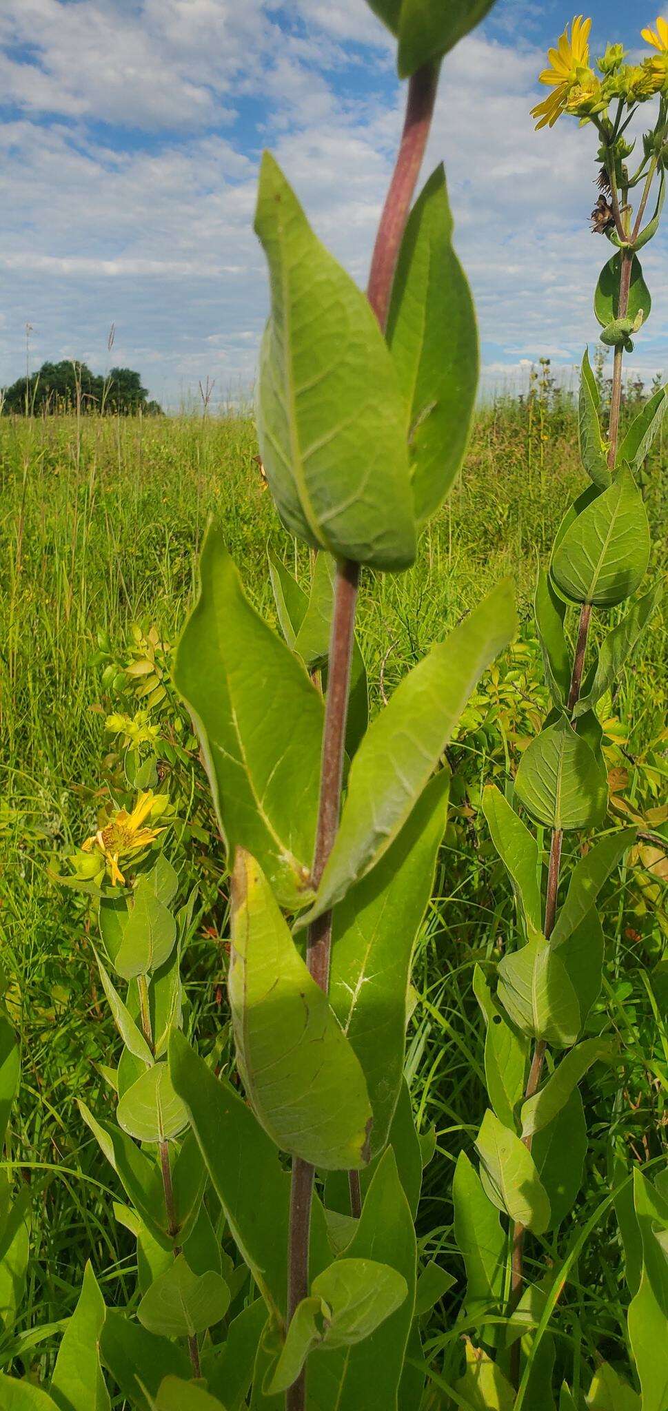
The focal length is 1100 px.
The real-world width of the wildflower stalk at x=571, y=701 is close to 0.8 centimetres.
Depth-wise, of the wildflower stalk at x=571, y=701 and the green leaf at x=327, y=398, the nearer is the green leaf.
